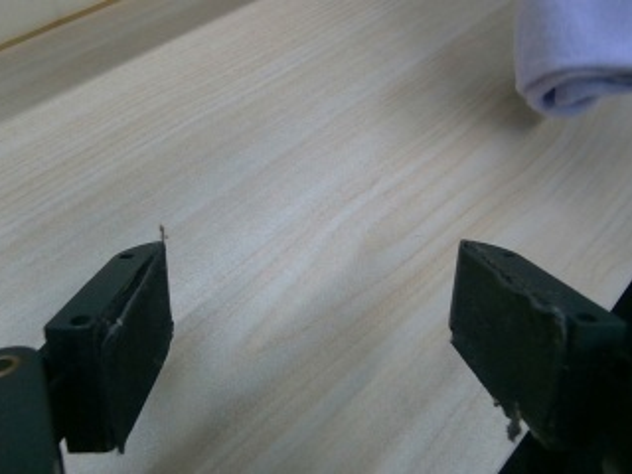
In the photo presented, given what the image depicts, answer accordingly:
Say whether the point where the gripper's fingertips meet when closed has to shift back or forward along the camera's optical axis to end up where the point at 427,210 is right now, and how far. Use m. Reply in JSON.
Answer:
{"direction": "forward", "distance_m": 0.035}

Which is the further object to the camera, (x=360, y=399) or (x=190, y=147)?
(x=190, y=147)

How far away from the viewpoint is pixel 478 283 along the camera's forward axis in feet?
0.262

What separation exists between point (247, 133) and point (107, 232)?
5.8 cm

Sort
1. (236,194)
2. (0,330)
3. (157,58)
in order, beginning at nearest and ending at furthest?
1. (0,330)
2. (236,194)
3. (157,58)

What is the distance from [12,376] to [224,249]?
0.073 metres

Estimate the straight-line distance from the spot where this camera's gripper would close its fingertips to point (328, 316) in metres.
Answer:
0.019

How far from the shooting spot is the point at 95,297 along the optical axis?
7.1 centimetres

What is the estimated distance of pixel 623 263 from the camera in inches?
6.09

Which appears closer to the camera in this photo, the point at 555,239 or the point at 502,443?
the point at 502,443

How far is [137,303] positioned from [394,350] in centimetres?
7.5

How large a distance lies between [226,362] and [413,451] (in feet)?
0.176

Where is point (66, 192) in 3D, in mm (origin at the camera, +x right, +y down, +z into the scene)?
(-77, -14, 125)

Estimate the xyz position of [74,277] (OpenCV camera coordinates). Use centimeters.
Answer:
(-6.8, 1.1, 11.4)

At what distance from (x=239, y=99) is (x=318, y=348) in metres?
0.093

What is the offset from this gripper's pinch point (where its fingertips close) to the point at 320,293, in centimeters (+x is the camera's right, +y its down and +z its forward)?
(0.2, 0.9, 1.3)

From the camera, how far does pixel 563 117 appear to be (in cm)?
18.3

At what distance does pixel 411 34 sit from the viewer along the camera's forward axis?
19.0 cm

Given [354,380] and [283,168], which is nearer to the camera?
[354,380]

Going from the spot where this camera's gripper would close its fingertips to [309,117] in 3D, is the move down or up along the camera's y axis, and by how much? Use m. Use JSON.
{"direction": "up", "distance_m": 0.051}

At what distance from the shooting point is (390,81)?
17.4 centimetres

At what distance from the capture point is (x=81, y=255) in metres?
0.117

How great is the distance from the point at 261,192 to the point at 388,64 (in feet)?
0.275

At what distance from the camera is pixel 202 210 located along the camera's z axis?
0.131 metres

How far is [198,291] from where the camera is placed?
4.71 inches

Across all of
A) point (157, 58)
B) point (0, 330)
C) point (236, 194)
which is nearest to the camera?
point (0, 330)

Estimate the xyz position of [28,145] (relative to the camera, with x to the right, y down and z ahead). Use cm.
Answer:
(-9.3, -3.0, 13.0)
